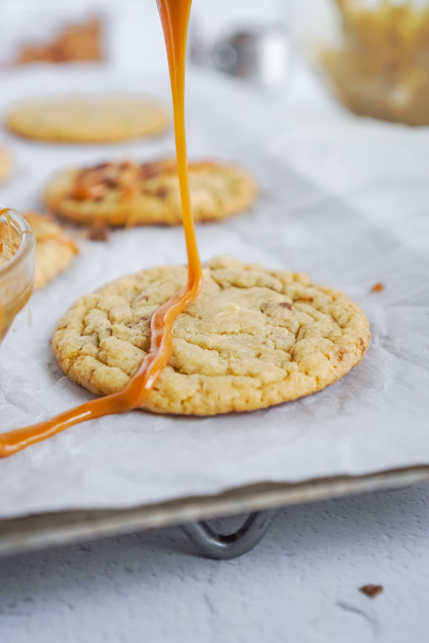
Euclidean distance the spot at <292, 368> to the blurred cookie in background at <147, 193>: 14 cm
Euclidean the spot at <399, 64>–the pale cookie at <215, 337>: 25 cm
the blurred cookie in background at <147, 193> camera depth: 39 cm
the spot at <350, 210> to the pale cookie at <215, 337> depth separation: 10 cm
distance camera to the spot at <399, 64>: 49 cm
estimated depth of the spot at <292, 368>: 27 cm
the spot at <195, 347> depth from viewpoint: 28 cm
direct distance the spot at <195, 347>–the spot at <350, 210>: 13 cm
